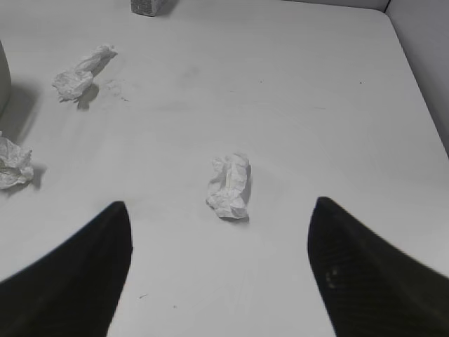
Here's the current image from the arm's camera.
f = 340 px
The span of the wad from edge to edge is 4.4 centimeters.
